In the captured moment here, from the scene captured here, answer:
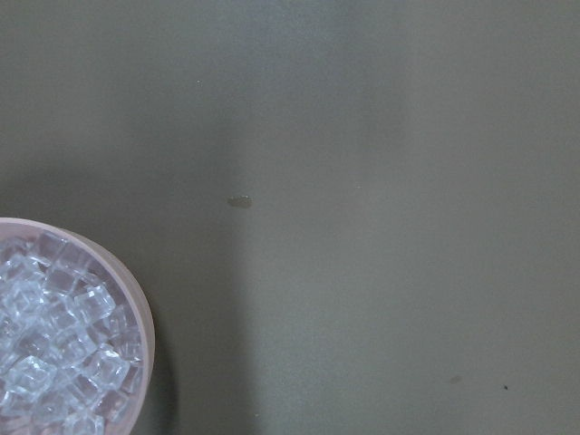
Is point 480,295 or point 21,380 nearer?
point 21,380

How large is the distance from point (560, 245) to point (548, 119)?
4.55 inches

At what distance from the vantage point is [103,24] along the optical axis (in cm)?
38.1

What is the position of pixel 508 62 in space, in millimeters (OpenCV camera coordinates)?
(198, -140, 379)

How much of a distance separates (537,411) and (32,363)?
1.438 feet

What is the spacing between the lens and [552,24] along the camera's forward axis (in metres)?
0.379

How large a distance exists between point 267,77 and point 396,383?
305mm

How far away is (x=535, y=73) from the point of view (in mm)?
380

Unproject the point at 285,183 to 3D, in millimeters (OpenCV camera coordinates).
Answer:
(-6, -30, 383)

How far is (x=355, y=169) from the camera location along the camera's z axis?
382mm

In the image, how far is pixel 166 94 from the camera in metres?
0.382

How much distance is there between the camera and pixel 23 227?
30.5 centimetres

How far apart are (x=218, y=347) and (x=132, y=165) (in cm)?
18.5

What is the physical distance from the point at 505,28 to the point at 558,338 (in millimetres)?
288

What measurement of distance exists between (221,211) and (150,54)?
156 mm

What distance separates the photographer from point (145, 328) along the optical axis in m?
0.299

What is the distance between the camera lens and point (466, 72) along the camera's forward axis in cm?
38.0

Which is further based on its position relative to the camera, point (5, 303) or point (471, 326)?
point (471, 326)

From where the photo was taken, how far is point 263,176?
0.383 meters

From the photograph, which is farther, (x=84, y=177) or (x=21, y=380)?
(x=84, y=177)

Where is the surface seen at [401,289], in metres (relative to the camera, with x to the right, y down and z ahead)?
(0.101, 0.067, 0.385)
